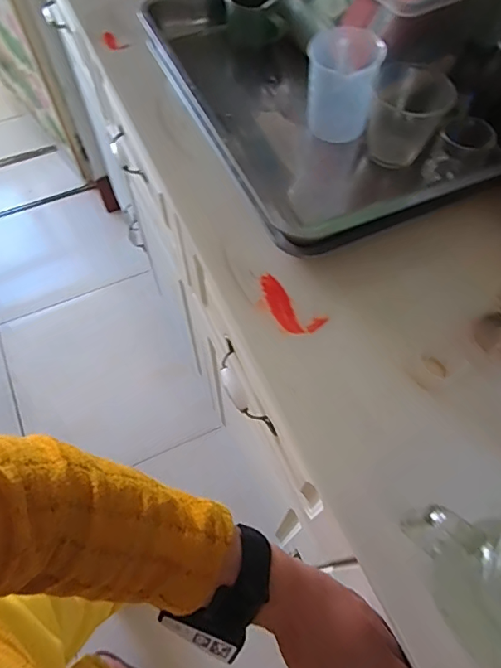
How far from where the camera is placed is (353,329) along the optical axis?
2.091ft

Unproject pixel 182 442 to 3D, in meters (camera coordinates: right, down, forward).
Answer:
(-0.194, 0.309, 1.335)

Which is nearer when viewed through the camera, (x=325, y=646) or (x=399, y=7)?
(x=325, y=646)

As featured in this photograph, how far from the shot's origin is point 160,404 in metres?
1.38

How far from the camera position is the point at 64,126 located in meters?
1.64

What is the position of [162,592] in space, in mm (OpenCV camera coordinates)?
(-61, 178, 323)

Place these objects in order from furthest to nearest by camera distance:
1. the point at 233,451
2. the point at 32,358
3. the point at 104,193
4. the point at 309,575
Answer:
the point at 104,193 → the point at 32,358 → the point at 233,451 → the point at 309,575

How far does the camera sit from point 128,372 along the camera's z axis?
144.2 cm

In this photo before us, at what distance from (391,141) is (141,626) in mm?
1202

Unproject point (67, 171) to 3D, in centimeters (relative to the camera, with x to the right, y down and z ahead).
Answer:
(-71.8, -63.7, 184.9)

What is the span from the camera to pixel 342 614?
355 millimetres

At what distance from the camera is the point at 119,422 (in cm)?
138.2

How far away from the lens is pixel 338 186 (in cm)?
61.9

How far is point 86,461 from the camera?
0.32 meters

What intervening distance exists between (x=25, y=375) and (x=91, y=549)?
133.7 cm

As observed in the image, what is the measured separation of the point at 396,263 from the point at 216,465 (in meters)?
0.89

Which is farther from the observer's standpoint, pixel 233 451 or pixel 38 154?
pixel 38 154

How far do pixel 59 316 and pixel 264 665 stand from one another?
1.16 m

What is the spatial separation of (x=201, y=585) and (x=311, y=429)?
361 mm

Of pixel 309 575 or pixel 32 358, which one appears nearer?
pixel 309 575

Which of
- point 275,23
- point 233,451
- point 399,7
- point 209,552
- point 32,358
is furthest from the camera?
point 32,358

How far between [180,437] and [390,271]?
91.1 cm

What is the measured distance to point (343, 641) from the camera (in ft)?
1.15
